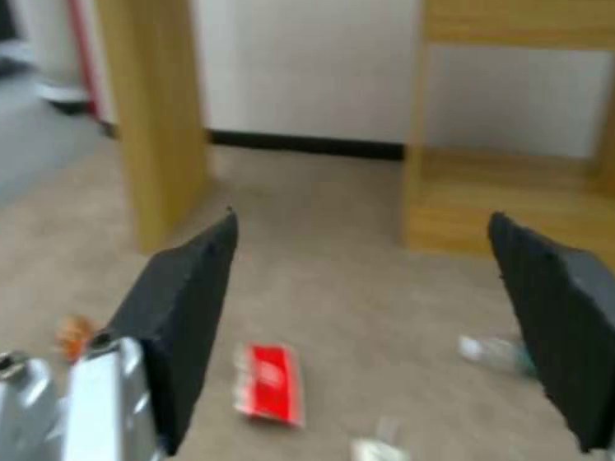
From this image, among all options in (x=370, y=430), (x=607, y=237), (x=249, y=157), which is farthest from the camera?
(x=249, y=157)

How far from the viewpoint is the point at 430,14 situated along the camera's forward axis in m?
0.828

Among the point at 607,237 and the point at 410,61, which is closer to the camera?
the point at 607,237

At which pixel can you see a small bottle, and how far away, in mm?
(495, 351), 709 mm

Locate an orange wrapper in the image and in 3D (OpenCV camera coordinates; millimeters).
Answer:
(75, 332), at (-443, 146, 780)

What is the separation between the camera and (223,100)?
1.523m

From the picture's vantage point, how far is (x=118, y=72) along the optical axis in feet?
2.903

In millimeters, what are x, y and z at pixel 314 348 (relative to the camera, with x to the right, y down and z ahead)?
(16, 175, 782)

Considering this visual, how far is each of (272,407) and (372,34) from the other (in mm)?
1018

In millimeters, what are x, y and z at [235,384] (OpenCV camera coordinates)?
(-130, 211, 732)

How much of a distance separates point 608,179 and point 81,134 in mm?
1920

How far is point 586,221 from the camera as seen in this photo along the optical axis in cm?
92.0

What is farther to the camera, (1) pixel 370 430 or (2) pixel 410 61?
(2) pixel 410 61

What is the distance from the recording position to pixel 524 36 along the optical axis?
2.606ft

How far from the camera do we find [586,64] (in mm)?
1207

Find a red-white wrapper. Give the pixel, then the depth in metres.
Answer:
(270, 374), 0.692 metres

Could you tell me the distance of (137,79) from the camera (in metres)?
0.950

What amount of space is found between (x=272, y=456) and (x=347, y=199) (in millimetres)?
720

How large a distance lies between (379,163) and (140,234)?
2.672ft

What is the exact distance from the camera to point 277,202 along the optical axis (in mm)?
1227

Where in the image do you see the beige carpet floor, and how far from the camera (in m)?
[332,258], 1.005 m
